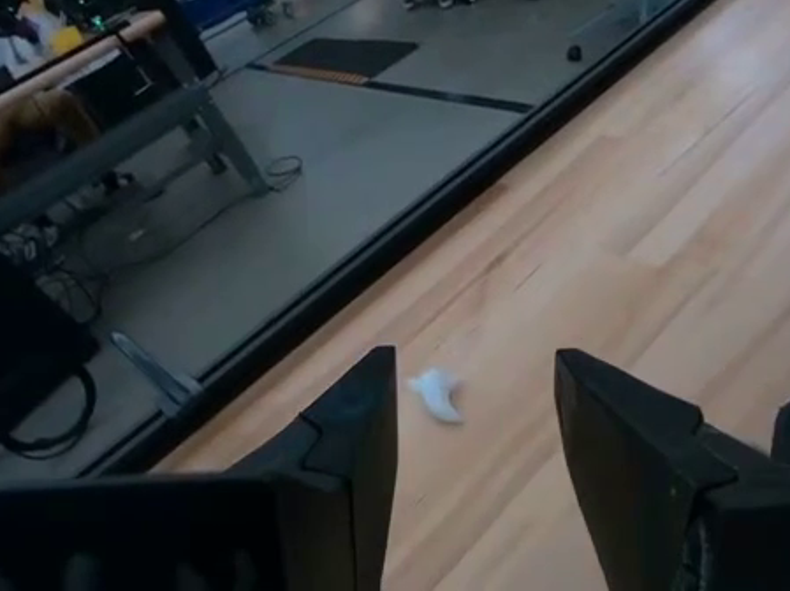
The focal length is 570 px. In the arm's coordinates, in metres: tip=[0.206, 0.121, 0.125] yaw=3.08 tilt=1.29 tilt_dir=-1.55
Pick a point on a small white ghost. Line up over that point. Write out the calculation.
Small white ghost: pixel (437, 382)
Spot straight below the gripper: below the picture
Error right in the picture ≈ -0.056 m
Error up in the picture ≈ 0.130 m
Picture right, in the arm's axes = (cos(yaw), sin(yaw)) = (cos(3.08), sin(3.08)) = (-0.998, 0.062)
Picture up, in the arm's axes = (-sin(yaw), cos(yaw)) = (-0.062, -0.998)
Move = error right * picture right + error up * picture up = -0.056 * (-0.998, 0.062) + 0.130 * (-0.062, -0.998) = (0.048, -0.133) m
Goal = tip + move = (0.206, 0.121) + (0.048, -0.133) = (0.254, -0.012) m
Length of the move = sqrt(0.048^2 + (-0.133)^2) = 0.141 m
Lined up before moving (within 0.02 m)? 0.141 >= 0.02, so no
